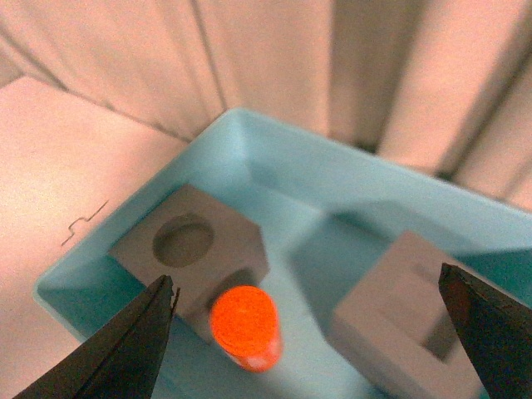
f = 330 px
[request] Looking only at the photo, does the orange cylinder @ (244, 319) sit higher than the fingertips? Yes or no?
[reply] no
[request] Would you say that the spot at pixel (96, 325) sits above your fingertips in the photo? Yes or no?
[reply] no
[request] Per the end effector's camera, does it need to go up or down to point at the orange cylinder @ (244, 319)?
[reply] down
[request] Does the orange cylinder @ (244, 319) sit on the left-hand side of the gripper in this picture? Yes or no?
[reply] yes
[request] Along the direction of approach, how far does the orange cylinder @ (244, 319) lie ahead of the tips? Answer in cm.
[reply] approx. 7 cm
